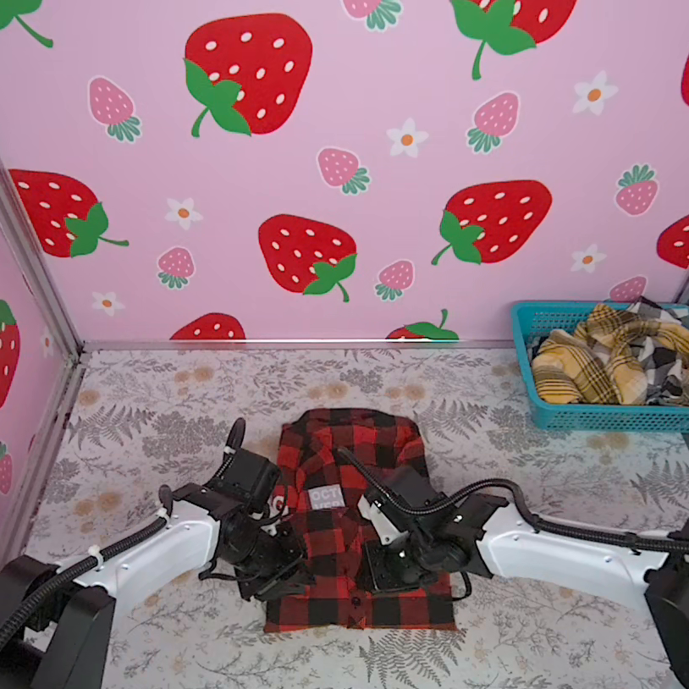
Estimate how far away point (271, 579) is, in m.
0.79
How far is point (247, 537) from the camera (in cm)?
70.5
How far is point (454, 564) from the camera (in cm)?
64.3
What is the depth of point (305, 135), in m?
0.95
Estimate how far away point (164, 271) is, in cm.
114.2
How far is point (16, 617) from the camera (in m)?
0.42
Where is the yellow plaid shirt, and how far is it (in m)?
(641, 354), 1.079 m
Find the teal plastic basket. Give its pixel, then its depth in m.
(532, 322), 1.177 m
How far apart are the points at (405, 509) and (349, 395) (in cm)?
48.9
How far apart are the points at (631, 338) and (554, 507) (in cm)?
34.4
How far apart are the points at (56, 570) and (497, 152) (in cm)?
85.5
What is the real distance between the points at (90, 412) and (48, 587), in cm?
70.1
